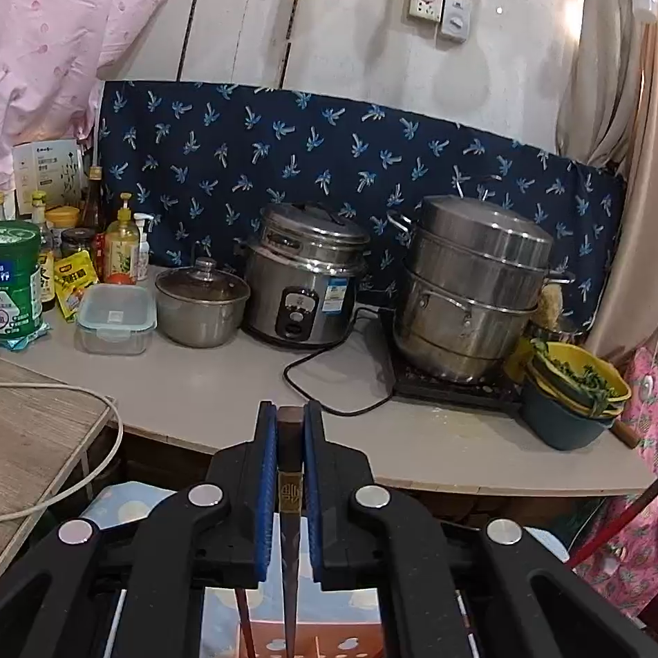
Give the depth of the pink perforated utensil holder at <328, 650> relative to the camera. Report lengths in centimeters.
26.2 centimeters

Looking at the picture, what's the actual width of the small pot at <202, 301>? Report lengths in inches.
6.9 inches

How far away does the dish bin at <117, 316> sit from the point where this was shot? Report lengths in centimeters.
71.6 centimeters

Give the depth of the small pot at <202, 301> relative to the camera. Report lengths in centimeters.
76.6 centimeters

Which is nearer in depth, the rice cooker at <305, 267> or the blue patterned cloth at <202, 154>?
the rice cooker

